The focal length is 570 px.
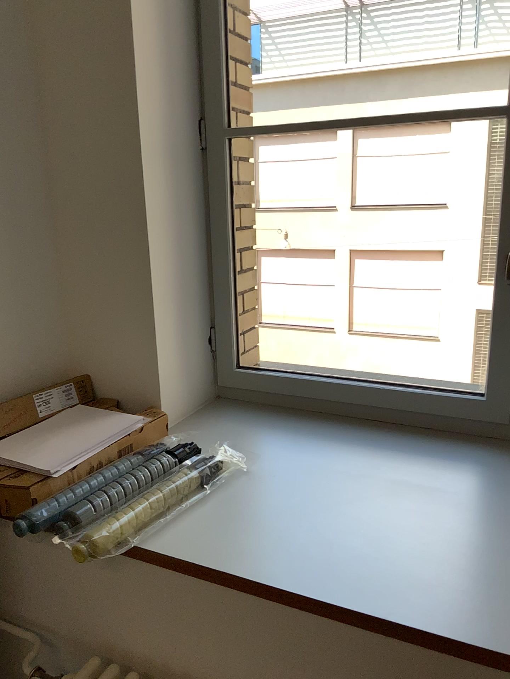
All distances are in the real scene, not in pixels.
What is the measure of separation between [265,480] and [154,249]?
25.6 inches

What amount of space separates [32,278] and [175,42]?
72cm

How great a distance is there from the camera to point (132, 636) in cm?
113

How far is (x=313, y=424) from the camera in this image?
5.21 feet

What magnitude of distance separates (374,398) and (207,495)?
0.58m

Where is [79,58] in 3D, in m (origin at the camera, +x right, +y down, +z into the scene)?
(-0.43, -0.67, 1.39)

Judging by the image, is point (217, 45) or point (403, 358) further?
point (403, 358)

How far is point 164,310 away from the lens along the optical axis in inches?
60.7

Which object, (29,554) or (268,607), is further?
(29,554)

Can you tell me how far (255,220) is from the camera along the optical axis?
2988mm

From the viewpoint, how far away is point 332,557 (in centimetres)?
100

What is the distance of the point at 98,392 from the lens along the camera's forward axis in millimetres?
1620

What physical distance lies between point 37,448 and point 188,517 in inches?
15.3

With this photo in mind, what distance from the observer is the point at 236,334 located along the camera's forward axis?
180 cm

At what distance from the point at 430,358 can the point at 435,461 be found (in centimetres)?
73

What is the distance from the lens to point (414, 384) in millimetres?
1582

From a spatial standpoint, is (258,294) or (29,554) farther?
(258,294)

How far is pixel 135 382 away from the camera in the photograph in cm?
156

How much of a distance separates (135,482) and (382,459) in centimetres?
59

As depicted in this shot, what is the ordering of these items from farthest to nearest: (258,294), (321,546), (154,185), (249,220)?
(258,294)
(249,220)
(154,185)
(321,546)

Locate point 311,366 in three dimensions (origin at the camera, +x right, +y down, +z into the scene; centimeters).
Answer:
(21, 13, 209)

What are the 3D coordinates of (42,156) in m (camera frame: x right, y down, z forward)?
(-0.56, -0.46, 1.49)

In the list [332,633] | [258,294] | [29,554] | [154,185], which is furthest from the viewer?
[258,294]
